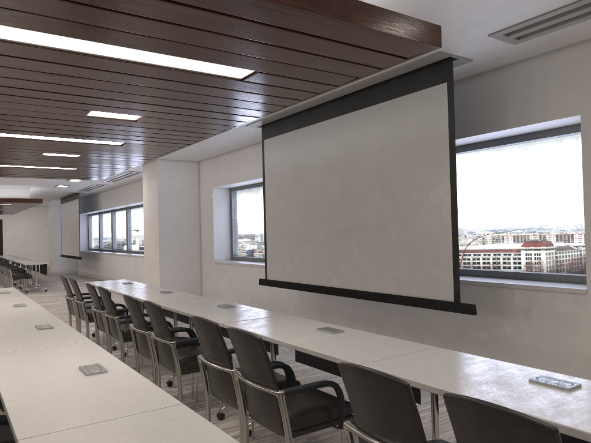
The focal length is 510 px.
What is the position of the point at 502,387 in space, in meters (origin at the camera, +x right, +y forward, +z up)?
(0.85, 2.11, -0.68)

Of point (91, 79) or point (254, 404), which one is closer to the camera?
point (254, 404)

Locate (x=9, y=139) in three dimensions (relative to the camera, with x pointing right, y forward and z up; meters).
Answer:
(-2.92, 5.22, 0.84)

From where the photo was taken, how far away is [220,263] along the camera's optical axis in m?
9.65

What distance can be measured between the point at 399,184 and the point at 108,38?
3115 millimetres

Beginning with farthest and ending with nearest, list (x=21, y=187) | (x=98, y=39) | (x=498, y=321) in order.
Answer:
1. (x=21, y=187)
2. (x=498, y=321)
3. (x=98, y=39)

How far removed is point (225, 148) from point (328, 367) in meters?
5.93

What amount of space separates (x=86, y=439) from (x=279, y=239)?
514 centimetres

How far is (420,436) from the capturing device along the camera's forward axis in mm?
1795

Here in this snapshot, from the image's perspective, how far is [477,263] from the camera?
5486 mm

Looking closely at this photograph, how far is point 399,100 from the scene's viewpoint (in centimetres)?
496

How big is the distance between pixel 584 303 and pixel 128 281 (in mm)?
5784

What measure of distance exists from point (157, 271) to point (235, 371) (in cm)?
739

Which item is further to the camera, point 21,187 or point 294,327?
point 21,187

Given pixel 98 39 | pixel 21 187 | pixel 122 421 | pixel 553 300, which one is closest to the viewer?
pixel 122 421

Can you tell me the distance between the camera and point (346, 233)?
564 centimetres

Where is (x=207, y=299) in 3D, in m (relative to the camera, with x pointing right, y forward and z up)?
(-0.89, 5.18, -0.79)

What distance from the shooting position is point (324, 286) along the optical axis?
19.6ft

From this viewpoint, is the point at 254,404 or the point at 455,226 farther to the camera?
the point at 455,226

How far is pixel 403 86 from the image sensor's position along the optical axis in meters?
4.92

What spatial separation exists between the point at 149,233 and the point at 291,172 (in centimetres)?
491

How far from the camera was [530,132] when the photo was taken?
16.0 feet

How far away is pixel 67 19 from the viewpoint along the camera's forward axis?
239 centimetres
